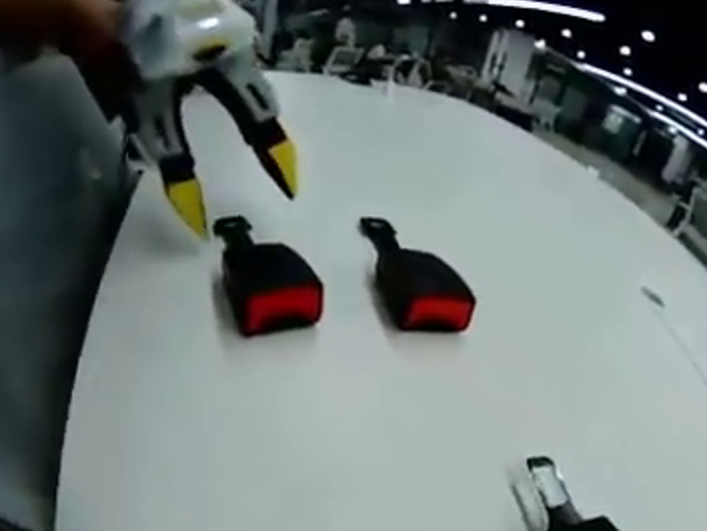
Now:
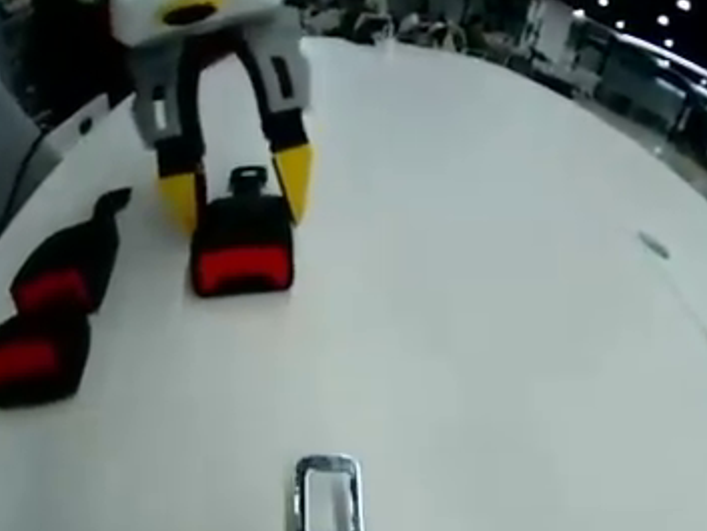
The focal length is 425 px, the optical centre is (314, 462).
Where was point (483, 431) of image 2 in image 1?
[592, 431]
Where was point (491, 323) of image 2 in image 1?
[575, 358]
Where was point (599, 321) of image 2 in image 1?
[631, 355]
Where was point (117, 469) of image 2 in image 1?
[381, 457]
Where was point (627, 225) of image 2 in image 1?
[628, 273]
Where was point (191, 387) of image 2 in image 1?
[415, 395]
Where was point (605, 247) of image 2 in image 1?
[620, 295]
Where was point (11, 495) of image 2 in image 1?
[272, 483]
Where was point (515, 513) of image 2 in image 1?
[620, 481]
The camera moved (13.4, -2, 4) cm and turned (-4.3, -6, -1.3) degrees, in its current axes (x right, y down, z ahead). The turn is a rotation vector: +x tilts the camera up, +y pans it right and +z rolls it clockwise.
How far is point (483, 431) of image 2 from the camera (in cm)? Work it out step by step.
Match in image 1: (592, 431)
Lens distortion: too large to triangulate
Depth ~ 17.5 cm
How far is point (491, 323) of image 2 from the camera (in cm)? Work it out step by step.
Match in image 1: (575, 358)
Lens distortion: too large to triangulate
Depth ~ 20.7 cm
